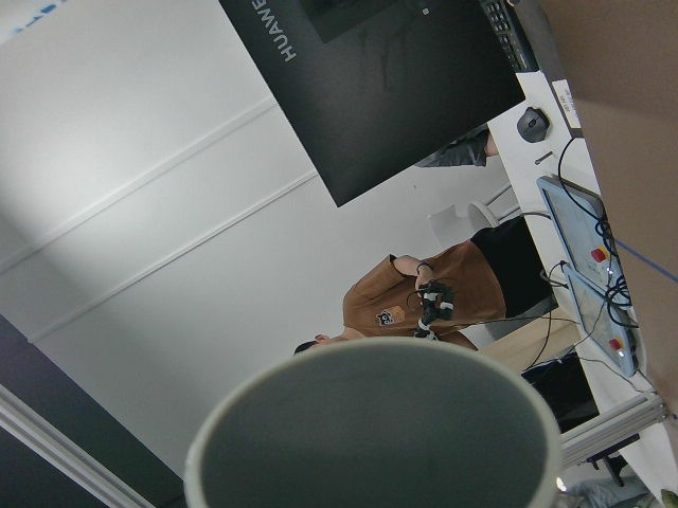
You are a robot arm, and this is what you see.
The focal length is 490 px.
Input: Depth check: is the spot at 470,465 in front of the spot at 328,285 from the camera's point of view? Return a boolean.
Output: True
